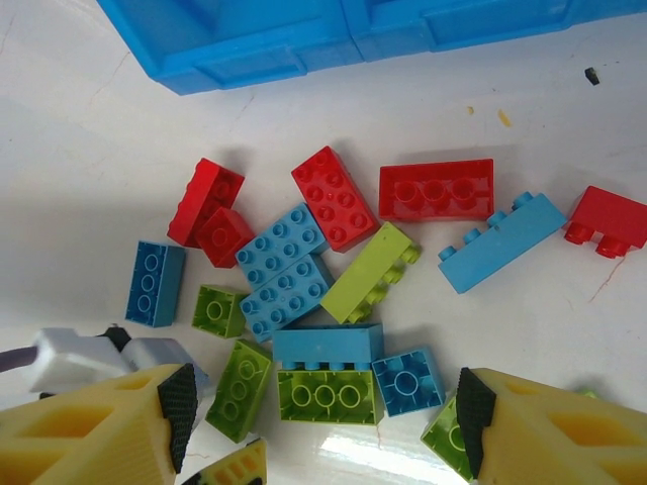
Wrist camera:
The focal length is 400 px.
Prompt: Which direction, right or left, in the image should the blue brick at <533, 219> be carried to place it onto the green brick at <360, 288>?
Response: Left

Prompt: Sliding the light blue lego at <409, 383> straight sideways in the image until it meets the blue brick at <533, 219>, which direction would it travel: left or right?
Response: Right

Prompt: Scanning upward from the bottom edge of the image, which of the green brick at <360, 288> or the light blue lego at <409, 383> do you hit last?
Response: The green brick

